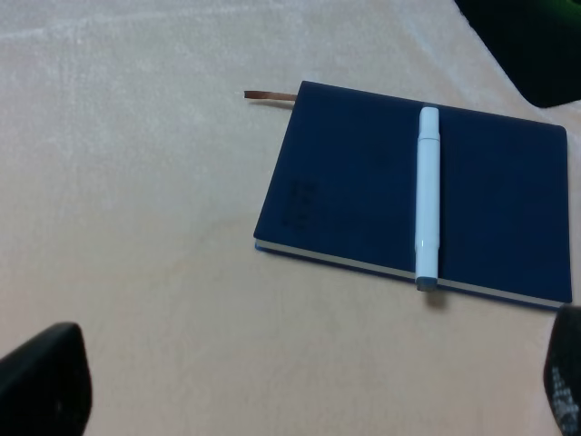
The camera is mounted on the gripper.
How far off is the pen at 428,138 from the notebook at 339,206?
Answer: About 8.4 cm, straight-line.
From the camera, how far is the notebook at 339,206?
Answer: 38.3 cm or so.
How wide do my fingers need to spread to hold the pen at 428,138?
Answer: About 1.6 cm, judging by the image.
What's the depth to the pen at 428,138?
Answer: Approximately 40.1 cm.
